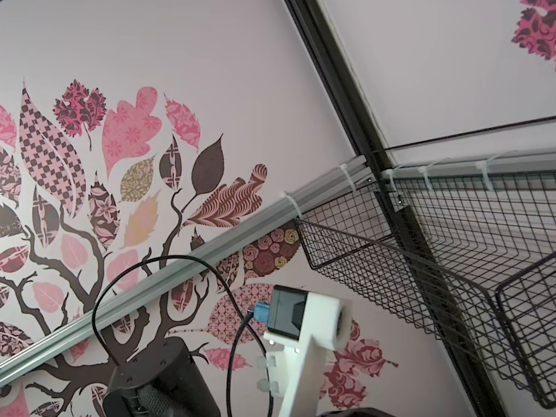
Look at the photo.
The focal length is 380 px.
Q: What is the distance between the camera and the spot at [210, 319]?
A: 63.9 cm.
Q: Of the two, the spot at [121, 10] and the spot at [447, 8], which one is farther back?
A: The spot at [121, 10].
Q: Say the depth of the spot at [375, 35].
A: 56.5 cm.
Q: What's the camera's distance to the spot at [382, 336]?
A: 72.6 cm.
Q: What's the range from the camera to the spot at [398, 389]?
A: 73.8 cm.
